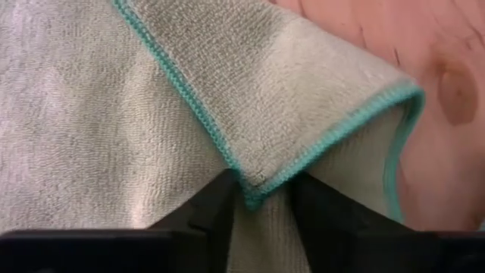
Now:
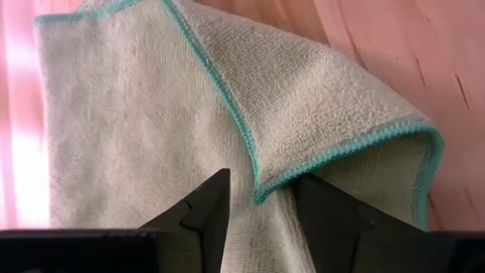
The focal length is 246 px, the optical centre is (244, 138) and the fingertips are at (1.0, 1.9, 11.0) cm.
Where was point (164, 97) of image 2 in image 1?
[83, 47]
